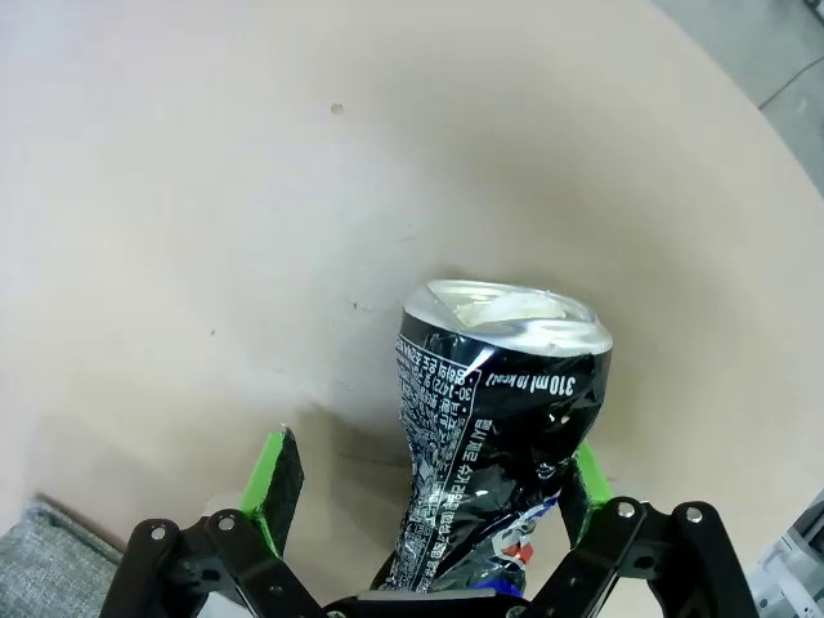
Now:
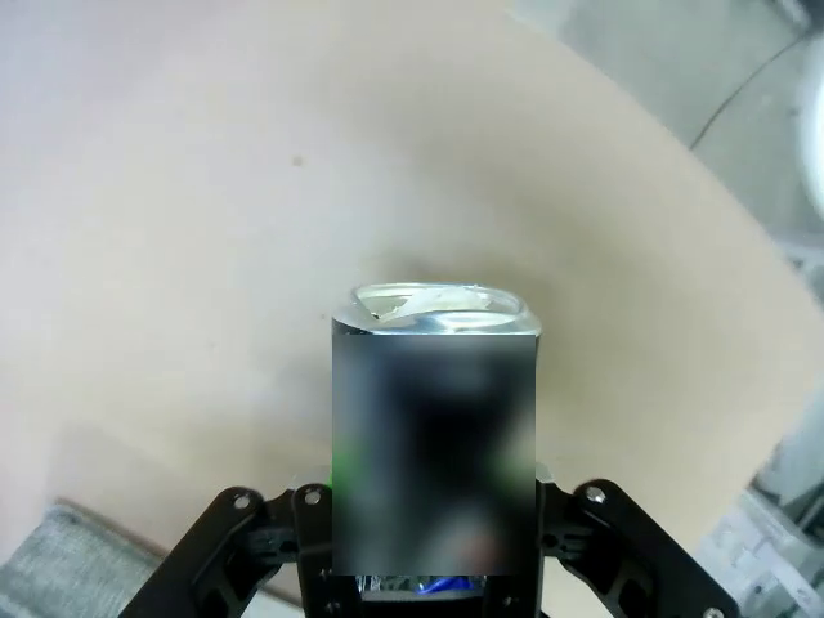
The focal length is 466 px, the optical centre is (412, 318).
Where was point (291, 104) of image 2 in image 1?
[325, 37]
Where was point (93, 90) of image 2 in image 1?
[86, 24]
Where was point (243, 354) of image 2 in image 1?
[249, 347]
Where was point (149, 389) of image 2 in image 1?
[136, 382]
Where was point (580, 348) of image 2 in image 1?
[658, 360]
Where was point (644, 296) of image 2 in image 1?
[733, 303]
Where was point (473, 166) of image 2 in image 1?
[552, 127]
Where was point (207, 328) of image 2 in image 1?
[206, 313]
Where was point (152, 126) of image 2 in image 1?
[150, 63]
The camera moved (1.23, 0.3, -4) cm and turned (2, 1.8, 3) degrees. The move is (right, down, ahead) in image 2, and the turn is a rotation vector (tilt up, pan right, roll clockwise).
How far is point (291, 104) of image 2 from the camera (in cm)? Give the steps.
Match in image 1: (325, 37)
Lens distortion: too large to triangulate
Depth by eye ≈ 16.7 cm
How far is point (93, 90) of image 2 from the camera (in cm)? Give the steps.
Match in image 1: (86, 24)
Lens distortion: too large to triangulate
Depth by eye ≈ 16.0 cm
